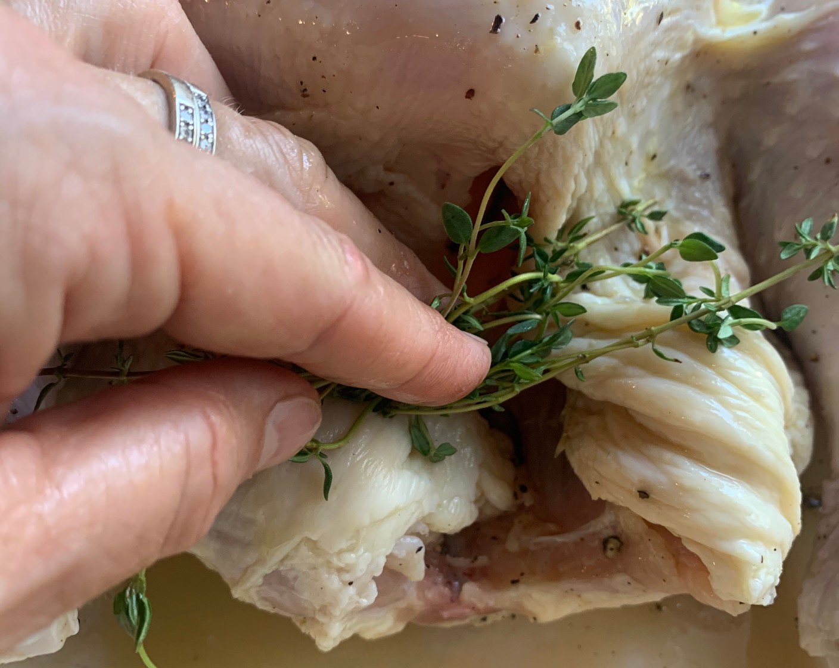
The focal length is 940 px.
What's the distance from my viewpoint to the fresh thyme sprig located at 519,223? 14.9 cm
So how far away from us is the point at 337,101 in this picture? 16.7 cm
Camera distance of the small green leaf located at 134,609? 14.8 cm
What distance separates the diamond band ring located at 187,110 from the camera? 13.9 cm
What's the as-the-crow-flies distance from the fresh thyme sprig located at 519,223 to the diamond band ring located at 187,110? 5.4 cm
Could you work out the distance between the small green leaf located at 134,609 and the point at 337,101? 9.2 cm
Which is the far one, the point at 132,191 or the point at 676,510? the point at 676,510
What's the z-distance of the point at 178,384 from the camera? 13.5 cm
